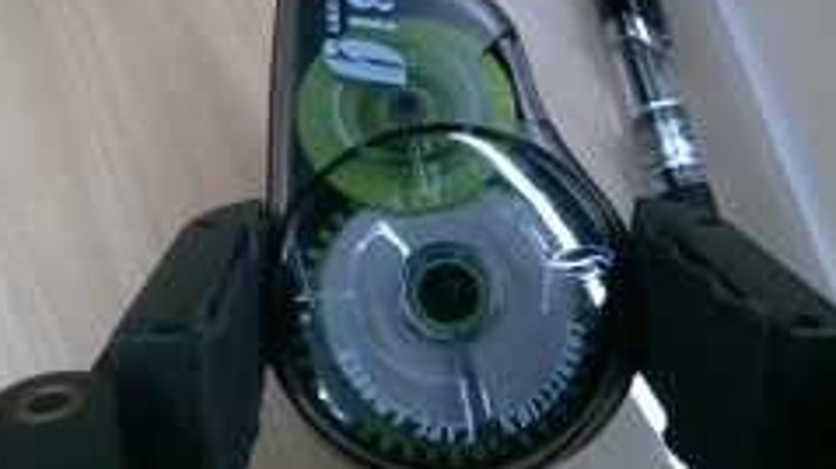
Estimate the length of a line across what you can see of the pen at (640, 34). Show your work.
Actual span ≈ 1.2 cm
Edges: (611, 43), (665, 28)
Span in the image = √((665 − 611)² + (43 − 28)²) = 56 px
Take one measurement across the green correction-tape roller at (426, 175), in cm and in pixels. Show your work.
Actual span ≈ 3.7 cm
Edges: (271, 175), (585, 175)
Span in the image = 585 − 271 = 314 px
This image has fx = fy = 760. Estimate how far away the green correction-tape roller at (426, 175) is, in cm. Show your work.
Distance from the camera = focal length × actual span ÷ span in the image = 760 × 3.7 ÷ 314 = 9.0 cm
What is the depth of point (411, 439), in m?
0.081
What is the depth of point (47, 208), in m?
0.155
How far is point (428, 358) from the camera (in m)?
0.082
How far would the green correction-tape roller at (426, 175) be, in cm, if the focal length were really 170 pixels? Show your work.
Distance from the camera = focal length × actual span ÷ span in the image = 170 × 3.7 ÷ 314 = 2.0 cm
